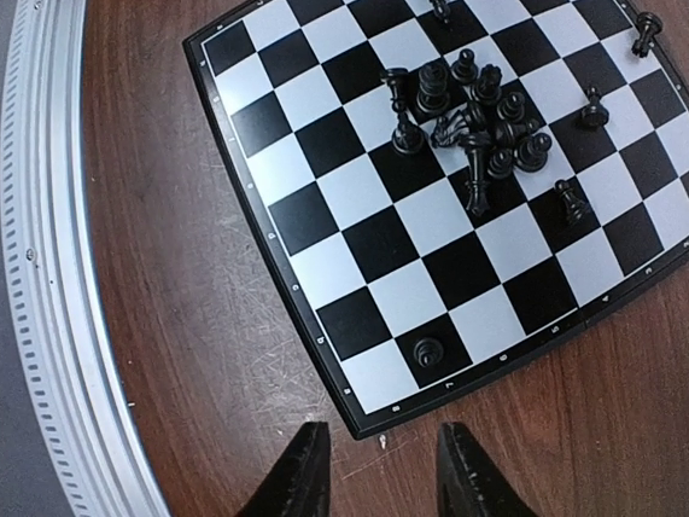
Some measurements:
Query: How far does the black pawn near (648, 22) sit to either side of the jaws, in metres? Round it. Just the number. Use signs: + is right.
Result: +0.16
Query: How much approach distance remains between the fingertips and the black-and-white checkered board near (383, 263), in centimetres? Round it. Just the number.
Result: 12
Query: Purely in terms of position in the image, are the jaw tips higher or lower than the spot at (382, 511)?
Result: higher
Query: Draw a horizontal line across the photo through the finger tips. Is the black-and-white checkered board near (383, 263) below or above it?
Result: above
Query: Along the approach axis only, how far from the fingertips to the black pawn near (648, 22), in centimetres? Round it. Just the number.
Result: 16
